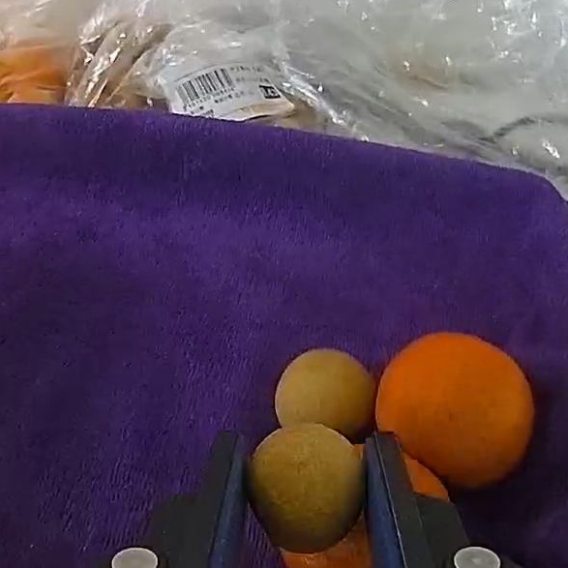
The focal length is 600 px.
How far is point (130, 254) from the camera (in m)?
0.211
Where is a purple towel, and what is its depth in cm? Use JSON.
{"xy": [102, 291], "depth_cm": 19.9}
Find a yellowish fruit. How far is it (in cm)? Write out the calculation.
Position in the image: (306, 470)
Opposite edges: (301, 424), (309, 552)
Apparent size = √((309 − 301)² + (552 − 424)²) = 128 px
Physical size ≈ 2.5 cm
Distance = focal length × physical size / apparent size = 600 × 2.5 / 128 = 11.7 cm
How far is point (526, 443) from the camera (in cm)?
14.0
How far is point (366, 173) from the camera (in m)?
0.208
